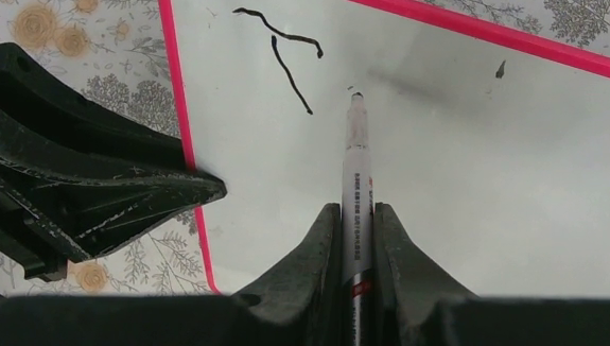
[request] Is the point at (92, 193) out past 10 cm from the camera? True or false?
[reply] true
[request] Now determine: the point at (122, 114) or the point at (460, 224), which is farther from the camera?
[reply] the point at (122, 114)
[request] Estimate the camera's range to the point at (351, 28). Report lengths in centimeters. Roughly is fine.
[reply] about 18 cm
[request] need distance the point at (351, 28) to the point at (460, 224)
Report lengths in centimeters. Roughly is fine.
[reply] about 12 cm
[request] Can you estimate how far the point at (535, 264) is from the point at (92, 193) in centimeters? Roughly is fine.
[reply] about 23 cm
[request] Estimate the distance between the camera and the point at (535, 264). Report lengths in centimeters. Roughly is fine.
[reply] about 23 cm
[request] What depth would a depth sensor at the camera report for the point at (106, 131) in centimeters? Roughly is fine.
[reply] about 25 cm
